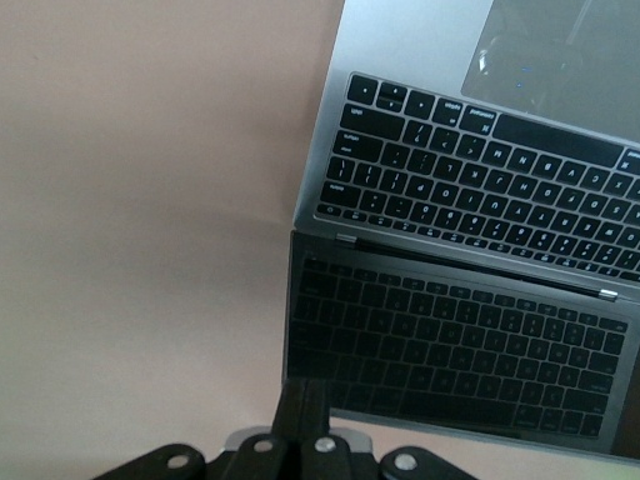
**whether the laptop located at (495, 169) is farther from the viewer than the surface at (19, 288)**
No

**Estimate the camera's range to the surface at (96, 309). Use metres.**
0.395 metres

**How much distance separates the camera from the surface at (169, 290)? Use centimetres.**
38.5 centimetres

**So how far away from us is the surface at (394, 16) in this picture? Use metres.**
0.279 metres

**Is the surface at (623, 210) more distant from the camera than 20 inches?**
No

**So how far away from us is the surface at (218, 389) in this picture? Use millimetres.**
439 millimetres

